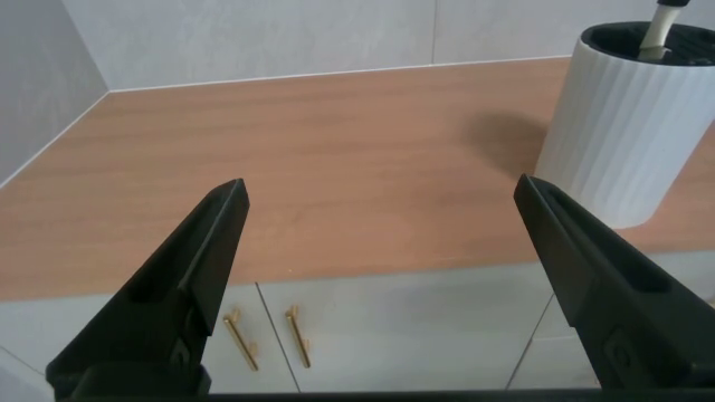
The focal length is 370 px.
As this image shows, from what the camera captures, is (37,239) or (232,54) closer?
(37,239)

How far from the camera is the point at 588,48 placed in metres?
0.37

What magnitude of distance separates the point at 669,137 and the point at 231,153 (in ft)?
1.93

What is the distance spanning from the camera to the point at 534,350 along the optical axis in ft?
2.06

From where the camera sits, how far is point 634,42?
0.39m

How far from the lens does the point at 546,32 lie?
2.723 ft

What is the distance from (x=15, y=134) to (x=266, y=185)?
1.575 ft

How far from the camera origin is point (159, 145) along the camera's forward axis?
653 millimetres

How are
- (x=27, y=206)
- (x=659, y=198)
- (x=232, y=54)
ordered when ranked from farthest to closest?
(x=232, y=54) > (x=27, y=206) > (x=659, y=198)

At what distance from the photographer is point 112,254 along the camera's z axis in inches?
18.00

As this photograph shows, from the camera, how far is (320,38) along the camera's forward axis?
812 millimetres

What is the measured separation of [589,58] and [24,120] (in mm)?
881

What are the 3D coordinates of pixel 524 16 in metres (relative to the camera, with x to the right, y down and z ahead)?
(0.378, -0.416, 0.803)

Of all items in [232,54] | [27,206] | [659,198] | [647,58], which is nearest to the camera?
[647,58]

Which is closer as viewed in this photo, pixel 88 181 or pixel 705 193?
pixel 705 193

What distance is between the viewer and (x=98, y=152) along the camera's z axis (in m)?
0.65

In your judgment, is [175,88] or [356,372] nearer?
[356,372]

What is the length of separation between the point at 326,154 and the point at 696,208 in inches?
20.19

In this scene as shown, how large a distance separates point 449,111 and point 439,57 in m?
0.24

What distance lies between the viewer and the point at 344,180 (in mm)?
542

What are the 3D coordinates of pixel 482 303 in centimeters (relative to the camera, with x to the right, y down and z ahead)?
(17.3, 13.8, 49.4)

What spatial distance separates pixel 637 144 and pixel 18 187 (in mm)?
865

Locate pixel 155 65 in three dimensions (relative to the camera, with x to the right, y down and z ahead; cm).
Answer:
(-46.0, -31.5, 82.9)
